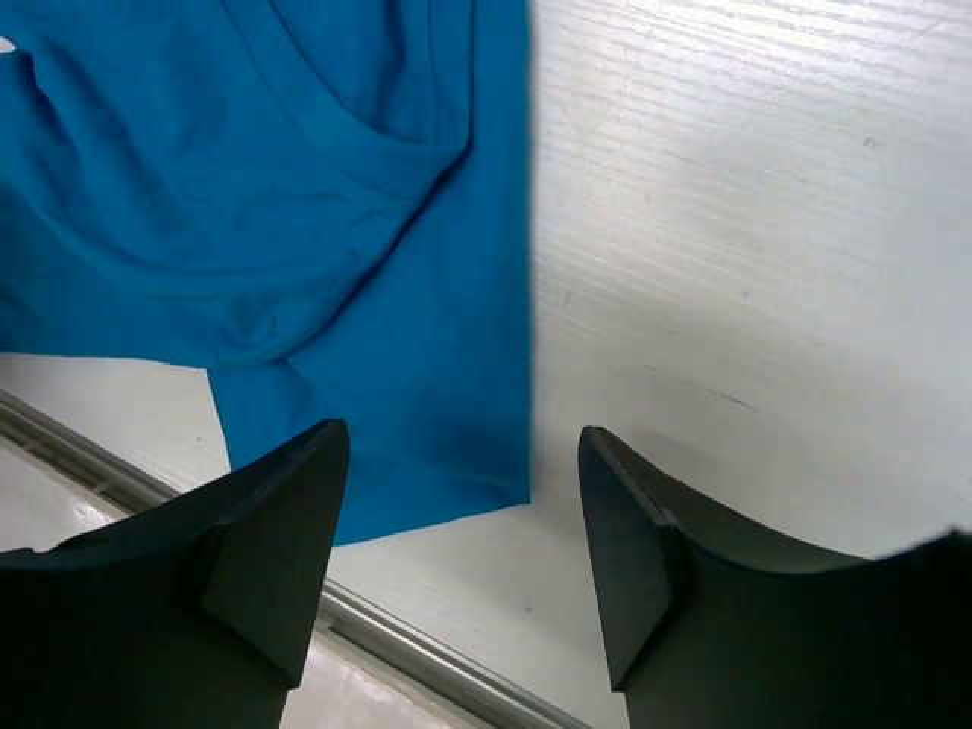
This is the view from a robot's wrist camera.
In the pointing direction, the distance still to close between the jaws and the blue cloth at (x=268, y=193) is 9.9 centimeters.
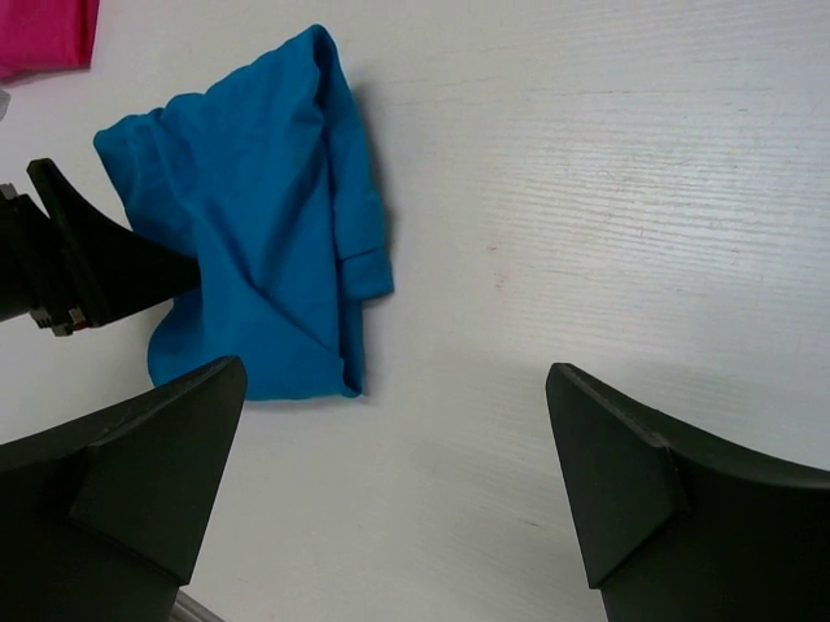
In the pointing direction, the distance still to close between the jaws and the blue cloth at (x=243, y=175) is 19.7 centimeters.
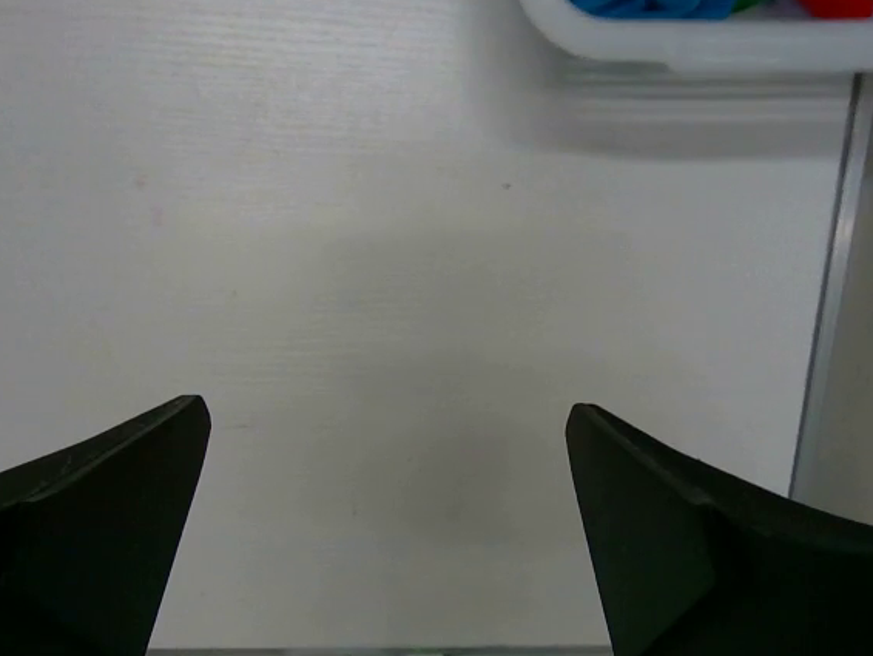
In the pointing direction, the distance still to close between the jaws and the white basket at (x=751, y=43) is 15.9 centimeters.
